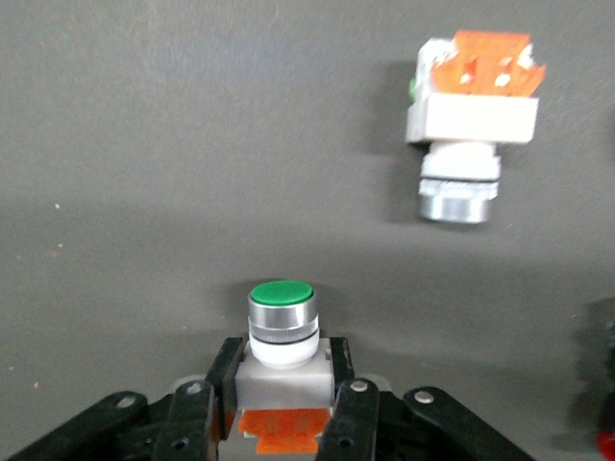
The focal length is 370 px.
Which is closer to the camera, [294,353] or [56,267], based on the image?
[294,353]

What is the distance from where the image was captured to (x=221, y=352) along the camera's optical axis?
146 millimetres

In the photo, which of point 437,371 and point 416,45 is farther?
point 437,371

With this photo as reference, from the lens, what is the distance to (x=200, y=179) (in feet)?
0.52

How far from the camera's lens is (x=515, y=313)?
6.71 inches

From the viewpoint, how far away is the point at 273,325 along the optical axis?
0.448 ft

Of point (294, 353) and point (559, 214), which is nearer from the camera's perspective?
point (294, 353)

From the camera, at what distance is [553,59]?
0.491 ft

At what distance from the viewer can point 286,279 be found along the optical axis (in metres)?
0.17

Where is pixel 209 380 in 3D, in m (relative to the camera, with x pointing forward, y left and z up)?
(0.126, 0.034, -0.050)

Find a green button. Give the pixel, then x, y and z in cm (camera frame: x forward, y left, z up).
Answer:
(282, 327), at (13.6, 1.0, -3.4)

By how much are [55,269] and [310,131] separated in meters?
0.13

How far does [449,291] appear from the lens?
168 mm

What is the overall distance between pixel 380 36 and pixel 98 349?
0.18 meters

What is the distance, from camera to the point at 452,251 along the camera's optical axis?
0.16m

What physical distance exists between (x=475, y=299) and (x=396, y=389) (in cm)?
5.7

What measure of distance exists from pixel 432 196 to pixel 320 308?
0.07 metres

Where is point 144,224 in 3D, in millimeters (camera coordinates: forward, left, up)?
(161, 72, 4)
